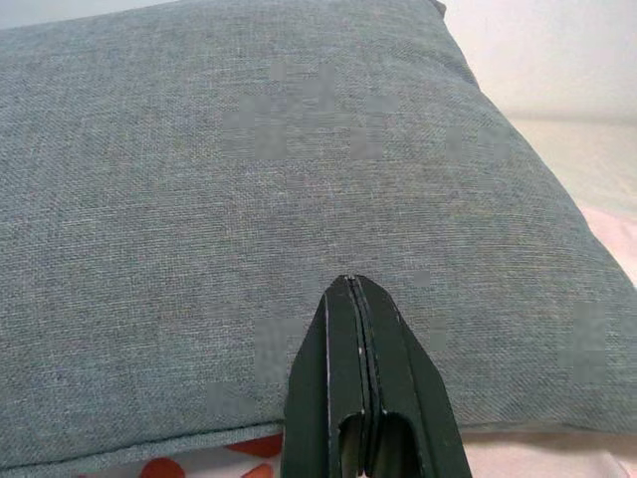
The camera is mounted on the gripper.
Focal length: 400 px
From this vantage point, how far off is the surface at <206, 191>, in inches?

5.4 in

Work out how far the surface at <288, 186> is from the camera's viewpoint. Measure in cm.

13.7 cm

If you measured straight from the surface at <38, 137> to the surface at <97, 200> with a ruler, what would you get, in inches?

1.6 in

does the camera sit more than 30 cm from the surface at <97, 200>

No

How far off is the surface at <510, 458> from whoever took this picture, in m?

0.131 m

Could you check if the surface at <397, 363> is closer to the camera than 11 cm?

Yes

